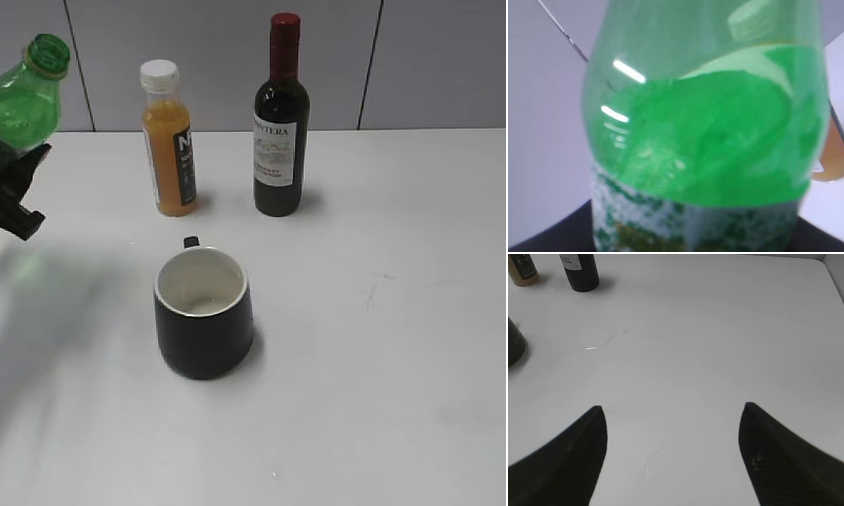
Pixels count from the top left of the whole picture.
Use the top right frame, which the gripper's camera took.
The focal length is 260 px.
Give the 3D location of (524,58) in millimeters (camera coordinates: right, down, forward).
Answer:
(-185, -72, 312)

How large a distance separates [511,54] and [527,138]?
103mm

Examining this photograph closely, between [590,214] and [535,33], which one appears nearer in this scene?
[590,214]

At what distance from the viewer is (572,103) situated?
1.105 ft

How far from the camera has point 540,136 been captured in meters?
0.334

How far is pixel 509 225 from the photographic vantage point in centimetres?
34.8

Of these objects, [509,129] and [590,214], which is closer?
[590,214]

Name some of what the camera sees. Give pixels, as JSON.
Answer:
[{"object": "bottle", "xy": [707, 141]}]

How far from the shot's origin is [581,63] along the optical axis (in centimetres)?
32.9

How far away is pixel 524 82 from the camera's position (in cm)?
31.8

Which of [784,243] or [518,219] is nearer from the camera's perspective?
[784,243]

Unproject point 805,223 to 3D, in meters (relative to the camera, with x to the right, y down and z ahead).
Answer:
(0.037, 0.031, 0.076)

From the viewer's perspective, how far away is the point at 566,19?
1.021 feet

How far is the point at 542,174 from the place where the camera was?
34.3 cm

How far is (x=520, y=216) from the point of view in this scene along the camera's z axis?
1.139 ft

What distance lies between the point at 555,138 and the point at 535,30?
0.441ft

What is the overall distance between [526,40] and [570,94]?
0.078 m

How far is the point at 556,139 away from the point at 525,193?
82 millimetres
